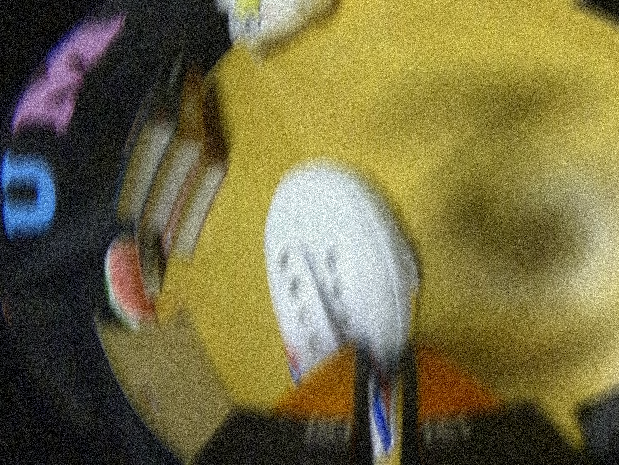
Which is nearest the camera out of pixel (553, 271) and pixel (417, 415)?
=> Pixel (417, 415).
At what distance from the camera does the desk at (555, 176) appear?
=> 92 millimetres.
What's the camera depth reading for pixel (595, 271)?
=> 75 millimetres.
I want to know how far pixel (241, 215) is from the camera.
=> 290 millimetres.
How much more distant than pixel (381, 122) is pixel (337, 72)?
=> 38 millimetres.
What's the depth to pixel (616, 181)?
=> 66 millimetres.
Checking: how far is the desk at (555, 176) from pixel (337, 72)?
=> 203 millimetres.
